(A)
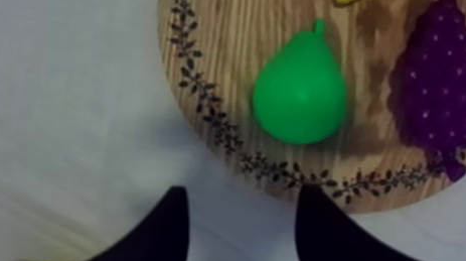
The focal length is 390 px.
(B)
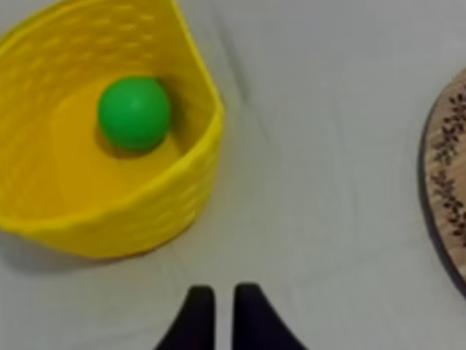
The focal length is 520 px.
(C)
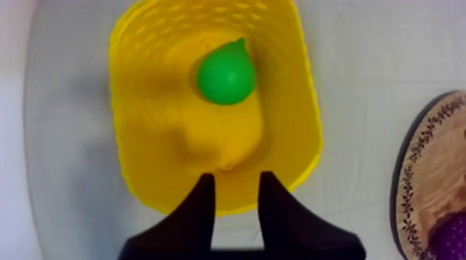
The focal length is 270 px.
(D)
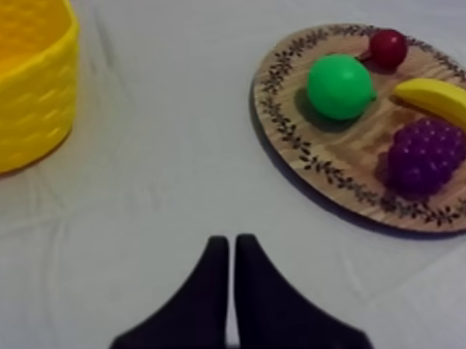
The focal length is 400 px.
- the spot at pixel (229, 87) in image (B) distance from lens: 524 millimetres.
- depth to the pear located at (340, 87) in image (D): 370 millimetres.
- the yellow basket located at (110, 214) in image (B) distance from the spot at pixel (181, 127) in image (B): 164 millimetres.
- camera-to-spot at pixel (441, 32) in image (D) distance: 553 millimetres.
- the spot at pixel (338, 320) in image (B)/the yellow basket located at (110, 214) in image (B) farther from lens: The spot at pixel (338, 320) in image (B).
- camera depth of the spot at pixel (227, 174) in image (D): 368 millimetres.
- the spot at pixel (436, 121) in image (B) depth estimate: 453 millimetres.
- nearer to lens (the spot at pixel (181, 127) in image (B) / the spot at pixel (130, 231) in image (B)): The spot at pixel (130, 231) in image (B).
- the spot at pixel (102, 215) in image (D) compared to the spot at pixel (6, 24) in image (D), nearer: The spot at pixel (102, 215) in image (D).
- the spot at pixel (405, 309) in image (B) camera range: 391 millimetres.
